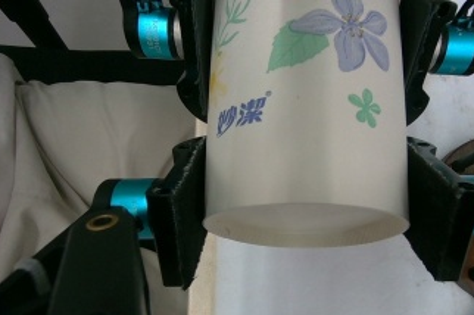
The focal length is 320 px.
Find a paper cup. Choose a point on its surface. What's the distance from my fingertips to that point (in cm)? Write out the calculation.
Where the fingertips would meet: pixel (300, 195), depth ~ 11.2 cm
Paper cup: pixel (306, 159), depth ~ 6.3 cm
Ahead = object depth - fingertip depth = 6.3 - 11.2 = -4.9 cm
Right of the fingertips ~ -0.2 cm
Down from the fingertips ~ -1.0 cm
Distance = sqrt(ahead**2 + right**2 + down**2) = sqrt((-4.9)**2 + (-0.2)**2 + (-1.0)**2) = 5.0 cm
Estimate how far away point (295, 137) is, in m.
0.06
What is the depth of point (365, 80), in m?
0.07
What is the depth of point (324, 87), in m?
0.07
